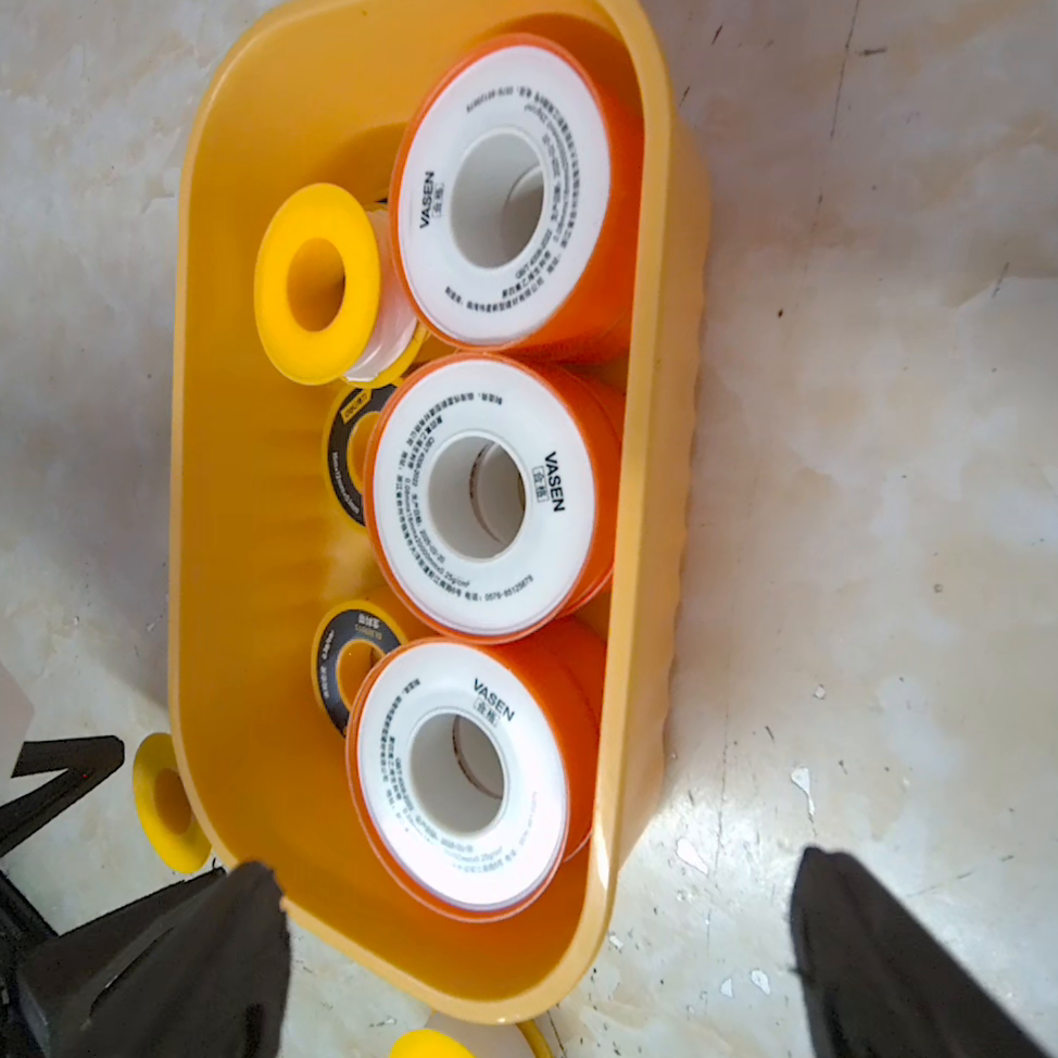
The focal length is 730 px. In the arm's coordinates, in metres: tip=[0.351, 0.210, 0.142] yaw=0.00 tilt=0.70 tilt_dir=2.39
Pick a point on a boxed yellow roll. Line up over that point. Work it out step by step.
Boxed yellow roll: pixel (313, 286)
Where the gripper would land: (789, 676)
Offset right in the picture ≈ -0.144 m
Offset up in the picture ≈ 0.111 m
Picture right, in the arm's axes = (cos(yaw), sin(yaw)) = (cos(0.00), sin(0.00)) = (1.000, 0.000)
Picture up, in the arm's axes = (-sin(yaw), cos(yaw)) = (0.000, 1.000)
Move = offset right * picture right + offset up * picture up = -0.144 * (1.000, 0.000) + 0.111 * (0.000, 1.000) = (-0.144, 0.111) m
Goal = tip + move = (0.351, 0.210) + (-0.144, 0.111) = (0.207, 0.321) m
Distance to move = sqrt((-0.144)^2 + 0.111^2) = 0.182 m
Lined up before moving (within 0.02 m)? 0.182 >= 0.02, so no
